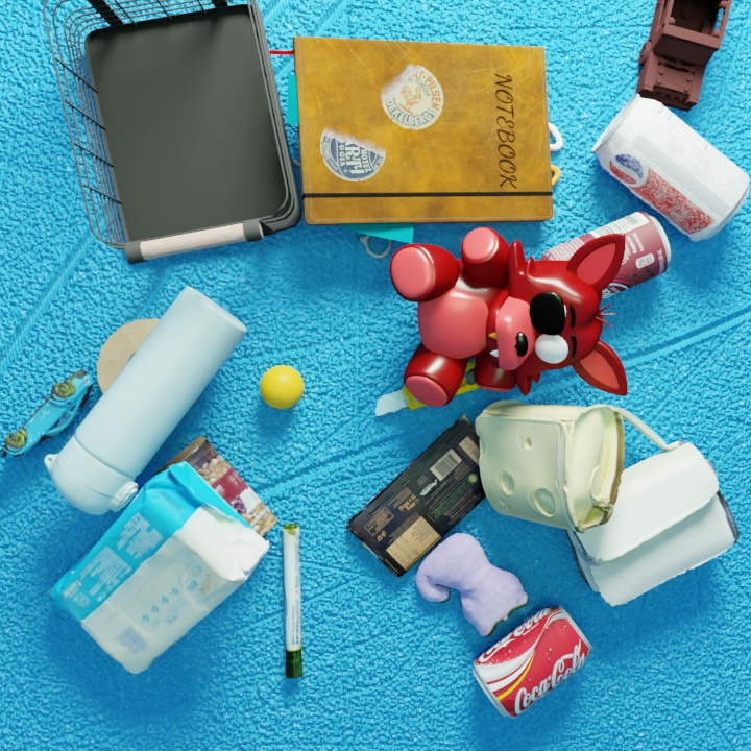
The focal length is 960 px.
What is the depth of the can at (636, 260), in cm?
89.9
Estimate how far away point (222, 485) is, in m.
0.843
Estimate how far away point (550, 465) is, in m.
0.824
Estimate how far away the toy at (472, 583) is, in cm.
91.4
